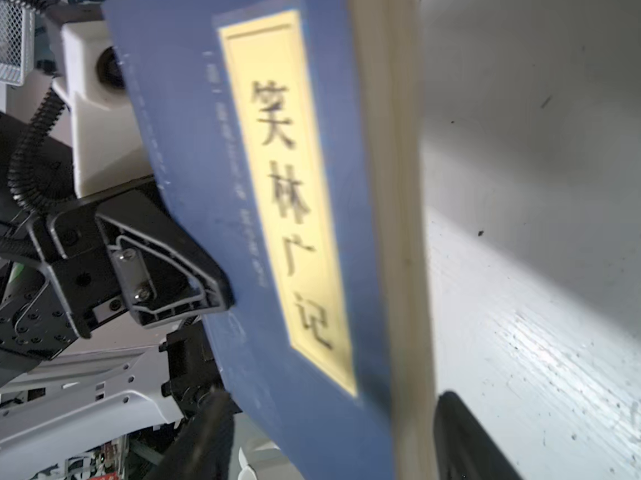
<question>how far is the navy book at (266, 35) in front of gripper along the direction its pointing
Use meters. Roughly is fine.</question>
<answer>0.02 meters</answer>
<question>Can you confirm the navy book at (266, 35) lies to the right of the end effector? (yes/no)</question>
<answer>no</answer>
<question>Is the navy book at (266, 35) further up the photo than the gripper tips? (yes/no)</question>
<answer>yes</answer>
